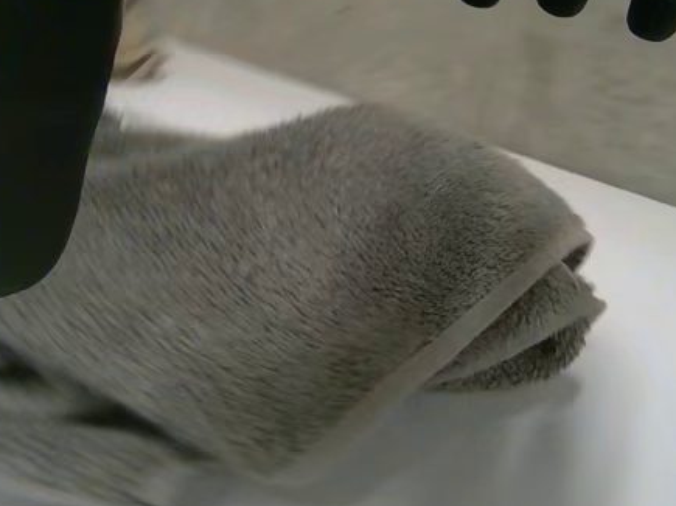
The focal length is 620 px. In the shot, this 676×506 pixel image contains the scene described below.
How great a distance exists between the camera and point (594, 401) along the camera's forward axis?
0.281 meters

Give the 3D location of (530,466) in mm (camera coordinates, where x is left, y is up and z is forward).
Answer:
(-78, -87, 248)

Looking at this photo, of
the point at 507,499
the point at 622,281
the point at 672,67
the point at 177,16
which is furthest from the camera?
the point at 177,16

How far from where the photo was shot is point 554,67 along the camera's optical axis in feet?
1.947

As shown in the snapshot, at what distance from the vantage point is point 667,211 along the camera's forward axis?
21.25 inches

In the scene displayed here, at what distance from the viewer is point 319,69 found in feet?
2.396

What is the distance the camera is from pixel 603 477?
24.7 centimetres

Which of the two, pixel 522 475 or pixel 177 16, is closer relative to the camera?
pixel 522 475

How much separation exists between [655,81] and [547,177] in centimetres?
13.3

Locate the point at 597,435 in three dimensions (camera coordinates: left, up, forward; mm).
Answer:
(-113, -79, 264)

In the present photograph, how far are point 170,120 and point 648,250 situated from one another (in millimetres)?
454

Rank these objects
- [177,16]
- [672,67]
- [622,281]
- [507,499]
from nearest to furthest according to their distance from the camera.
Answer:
1. [507,499]
2. [622,281]
3. [672,67]
4. [177,16]

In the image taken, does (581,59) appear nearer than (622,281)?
No

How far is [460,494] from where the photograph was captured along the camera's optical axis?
0.775ft

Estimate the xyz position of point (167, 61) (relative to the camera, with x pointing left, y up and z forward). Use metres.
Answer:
(0.207, 0.234, 0.744)

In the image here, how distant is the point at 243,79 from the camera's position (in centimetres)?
73.4

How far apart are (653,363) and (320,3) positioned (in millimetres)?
555

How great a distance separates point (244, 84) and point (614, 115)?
1.352 ft

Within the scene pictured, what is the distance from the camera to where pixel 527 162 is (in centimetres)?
63.0

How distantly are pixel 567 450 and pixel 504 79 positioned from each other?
459mm

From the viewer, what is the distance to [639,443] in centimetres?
26.2

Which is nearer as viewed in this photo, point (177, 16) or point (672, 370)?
point (672, 370)
